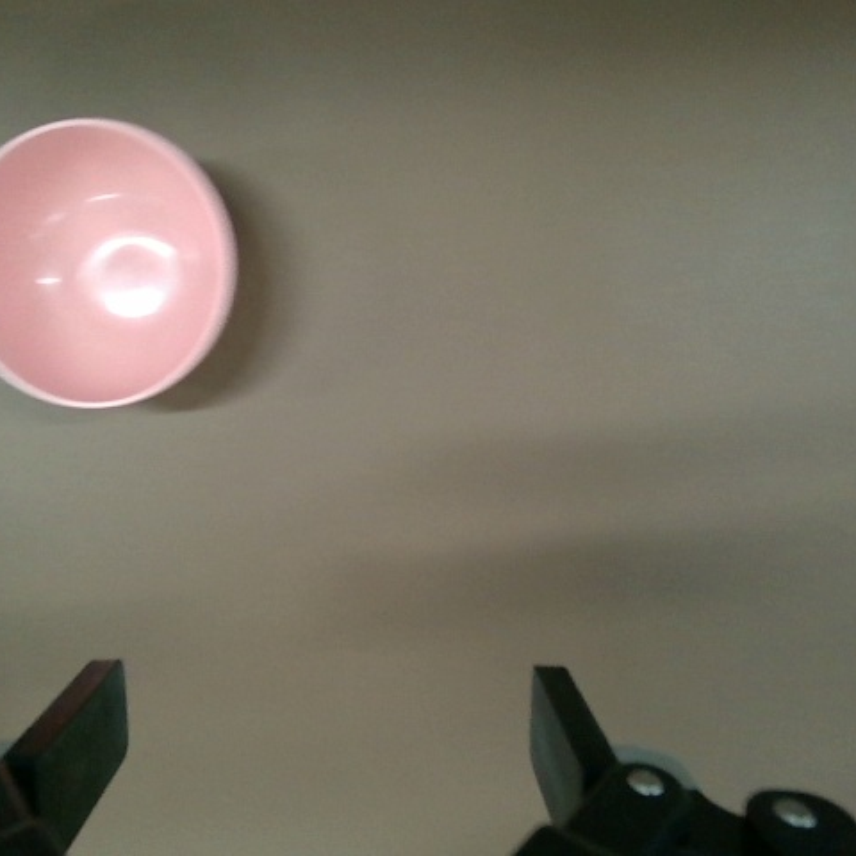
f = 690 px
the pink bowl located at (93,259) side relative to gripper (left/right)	left
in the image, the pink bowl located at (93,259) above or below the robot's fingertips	above
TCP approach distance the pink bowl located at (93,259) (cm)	23
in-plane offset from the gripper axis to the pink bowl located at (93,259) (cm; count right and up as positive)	[-14, 13]
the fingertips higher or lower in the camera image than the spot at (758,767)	higher
